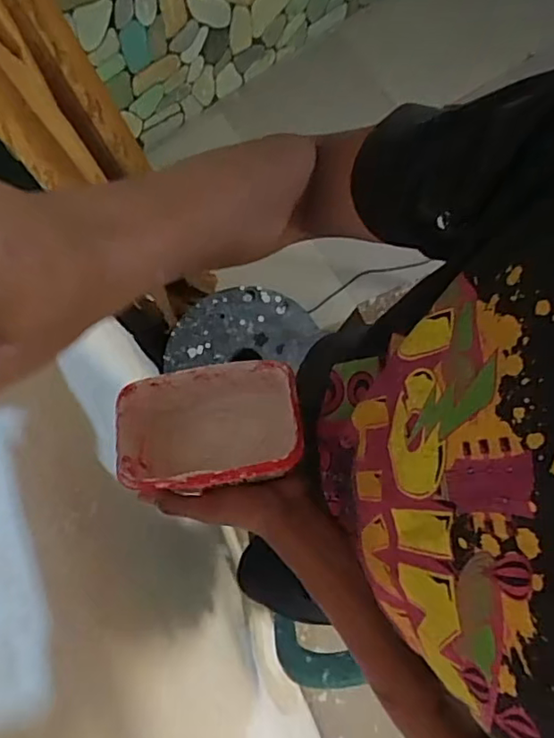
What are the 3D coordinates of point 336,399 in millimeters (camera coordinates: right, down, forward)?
(52, 27, 515)

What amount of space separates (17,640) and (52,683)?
1.73 inches

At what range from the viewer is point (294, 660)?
1170 mm

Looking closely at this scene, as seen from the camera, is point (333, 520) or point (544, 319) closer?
point (544, 319)

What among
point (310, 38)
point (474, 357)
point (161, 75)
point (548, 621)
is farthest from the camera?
point (310, 38)

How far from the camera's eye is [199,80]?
2149 millimetres

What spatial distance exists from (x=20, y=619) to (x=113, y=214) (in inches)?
10.34

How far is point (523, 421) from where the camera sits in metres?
0.269

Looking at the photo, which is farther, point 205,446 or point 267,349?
point 267,349

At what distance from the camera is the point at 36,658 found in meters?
0.364

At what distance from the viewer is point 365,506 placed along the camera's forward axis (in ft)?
1.408

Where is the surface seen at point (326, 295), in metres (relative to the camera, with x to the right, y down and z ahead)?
(0.166, -0.246, 1.977)

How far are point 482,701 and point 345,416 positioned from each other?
0.812ft

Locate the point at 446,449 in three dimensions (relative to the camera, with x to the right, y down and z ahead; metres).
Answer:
(0.090, 0.043, 0.315)

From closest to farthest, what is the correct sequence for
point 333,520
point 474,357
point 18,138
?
point 474,357
point 333,520
point 18,138

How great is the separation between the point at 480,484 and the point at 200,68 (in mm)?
2167

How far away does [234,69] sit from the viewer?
2225 millimetres

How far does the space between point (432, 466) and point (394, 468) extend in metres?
0.049

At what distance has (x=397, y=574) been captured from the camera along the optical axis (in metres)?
0.375

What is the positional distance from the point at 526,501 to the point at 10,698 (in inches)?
11.43

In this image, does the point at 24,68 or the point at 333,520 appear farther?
the point at 24,68

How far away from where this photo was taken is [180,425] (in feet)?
1.806

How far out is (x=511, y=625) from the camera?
0.270 meters
